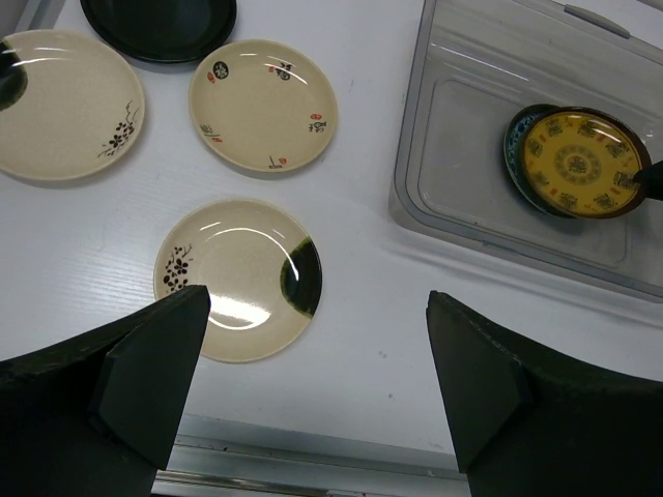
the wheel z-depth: Wheel not found
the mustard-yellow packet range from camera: No mustard-yellow packet visible
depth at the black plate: 41.9 centimetres
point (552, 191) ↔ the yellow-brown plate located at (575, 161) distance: 5.6 centimetres
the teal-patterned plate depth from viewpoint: 47.6 centimetres
